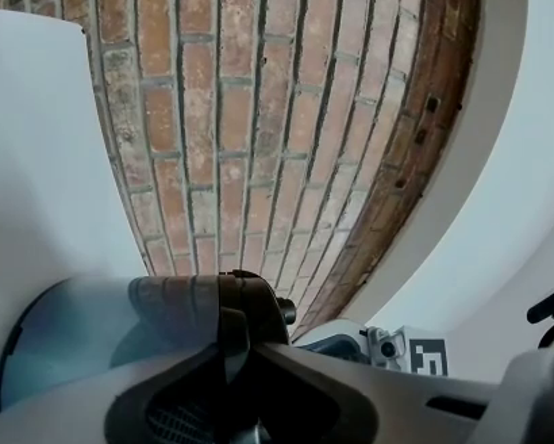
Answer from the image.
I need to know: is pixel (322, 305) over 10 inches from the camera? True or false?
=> true
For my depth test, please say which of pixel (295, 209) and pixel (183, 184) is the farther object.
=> pixel (295, 209)
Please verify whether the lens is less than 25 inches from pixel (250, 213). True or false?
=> true
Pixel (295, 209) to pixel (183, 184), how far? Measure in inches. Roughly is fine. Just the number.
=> 9
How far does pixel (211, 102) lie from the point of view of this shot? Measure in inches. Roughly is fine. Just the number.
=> 11
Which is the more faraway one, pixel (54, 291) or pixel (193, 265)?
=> pixel (193, 265)
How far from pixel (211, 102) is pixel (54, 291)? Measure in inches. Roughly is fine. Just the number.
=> 12
